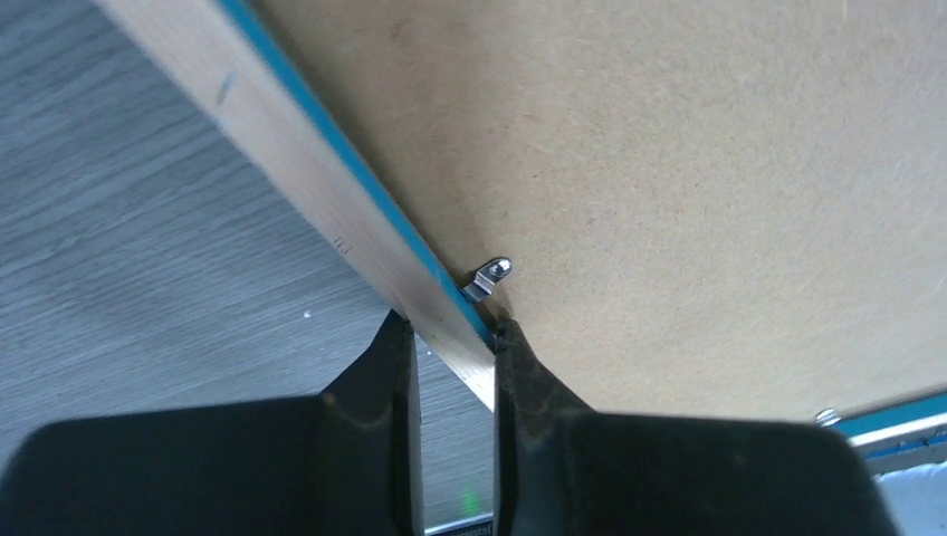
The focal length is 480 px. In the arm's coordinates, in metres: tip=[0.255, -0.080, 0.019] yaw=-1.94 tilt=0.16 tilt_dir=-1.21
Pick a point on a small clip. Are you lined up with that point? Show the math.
Small clip: at (488, 277)
Going straight down, the gripper lands at: (459, 304)
Gap right in the picture ≈ 0.008 m
Gap up in the picture ≈ 0.013 m
Picture right, in the arm's axes = (cos(yaw), sin(yaw)) = (cos(-1.94), sin(-1.94)) = (-0.361, -0.933)
Picture up, in the arm's axes = (-sin(yaw), cos(yaw)) = (0.933, -0.361)
Move = gap right · picture right + gap up · picture up = 0.008 · (-0.361, -0.933) + 0.013 · (0.933, -0.361) = (0.009, -0.012) m
Goal = tip + move = (0.255, -0.080) + (0.009, -0.012) = (0.264, -0.092) m
Length of the move = √(0.009² + (-0.012)²) = 0.015 m
Lined up (within 0.02 m)? 0.015 < 0.02, so yes
